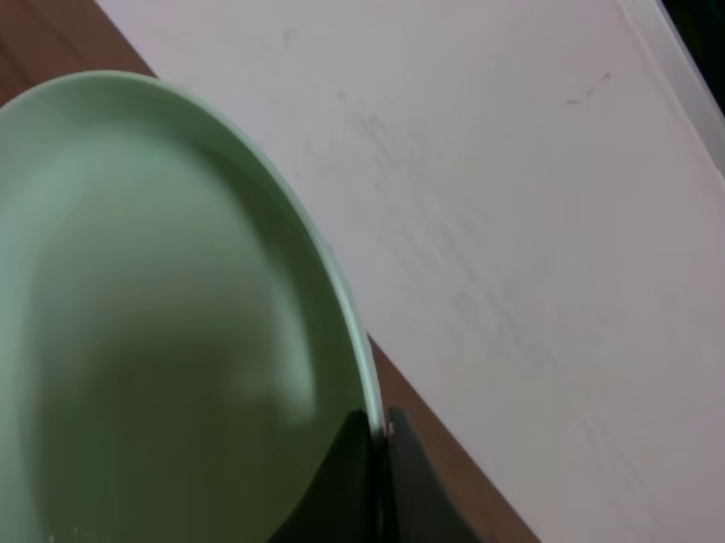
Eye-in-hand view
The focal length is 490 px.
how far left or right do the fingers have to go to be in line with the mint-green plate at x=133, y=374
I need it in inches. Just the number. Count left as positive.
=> +2.6
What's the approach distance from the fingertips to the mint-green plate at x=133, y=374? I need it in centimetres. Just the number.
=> 4.0
